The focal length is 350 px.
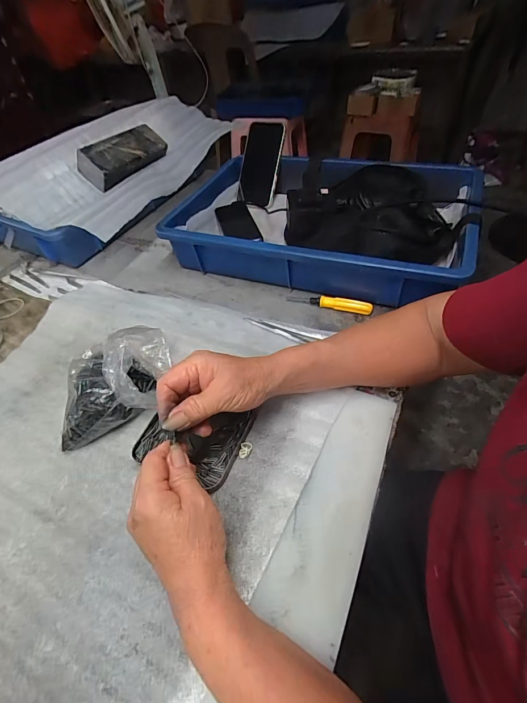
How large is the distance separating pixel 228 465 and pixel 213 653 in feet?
0.480

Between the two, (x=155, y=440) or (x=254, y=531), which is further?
(x=155, y=440)

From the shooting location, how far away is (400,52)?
157.3cm

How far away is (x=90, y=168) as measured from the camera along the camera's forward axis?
0.581 meters

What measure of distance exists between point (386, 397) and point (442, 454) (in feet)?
2.488

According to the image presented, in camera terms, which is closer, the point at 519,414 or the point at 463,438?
the point at 519,414

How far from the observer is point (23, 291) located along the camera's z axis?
563 millimetres

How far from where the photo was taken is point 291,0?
1612mm

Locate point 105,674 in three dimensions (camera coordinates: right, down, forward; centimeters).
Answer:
(-11.0, 22.6, 24.2)

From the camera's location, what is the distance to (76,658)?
0.250m

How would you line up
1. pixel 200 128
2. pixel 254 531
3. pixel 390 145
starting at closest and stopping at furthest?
1. pixel 254 531
2. pixel 200 128
3. pixel 390 145

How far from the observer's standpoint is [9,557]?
29.4 cm

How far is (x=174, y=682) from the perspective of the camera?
0.768 feet

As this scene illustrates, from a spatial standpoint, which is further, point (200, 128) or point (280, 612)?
point (200, 128)

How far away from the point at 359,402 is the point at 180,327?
24.4 centimetres

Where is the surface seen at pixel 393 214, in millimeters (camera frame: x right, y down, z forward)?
(165, -173, 438)

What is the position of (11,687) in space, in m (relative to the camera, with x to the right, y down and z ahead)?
(-0.179, 0.238, 0.245)

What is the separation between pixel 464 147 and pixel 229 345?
200.2cm

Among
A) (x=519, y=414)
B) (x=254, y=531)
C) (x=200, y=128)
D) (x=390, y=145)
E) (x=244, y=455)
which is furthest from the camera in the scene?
(x=390, y=145)

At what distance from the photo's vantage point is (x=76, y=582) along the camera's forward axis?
28.3 cm

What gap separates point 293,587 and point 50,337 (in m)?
0.431

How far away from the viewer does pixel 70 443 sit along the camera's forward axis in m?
0.357

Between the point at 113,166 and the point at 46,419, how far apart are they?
431 mm
